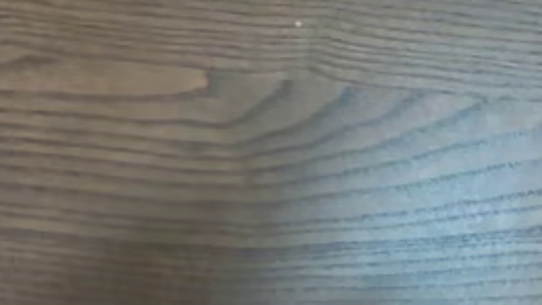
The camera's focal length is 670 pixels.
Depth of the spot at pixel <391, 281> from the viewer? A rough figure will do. About 30 cm.
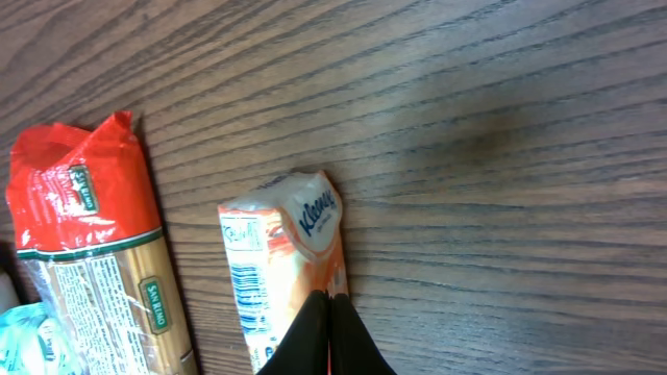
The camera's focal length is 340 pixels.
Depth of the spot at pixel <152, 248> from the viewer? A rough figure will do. About 18 cm.
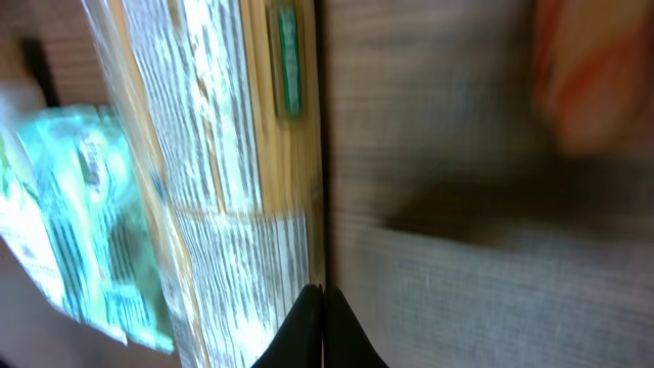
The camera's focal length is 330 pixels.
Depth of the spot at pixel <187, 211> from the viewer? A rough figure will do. About 11 cm.
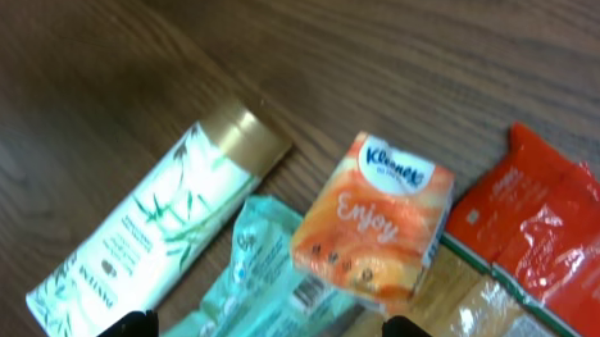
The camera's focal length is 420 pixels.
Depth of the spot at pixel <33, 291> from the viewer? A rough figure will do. About 27 cm.
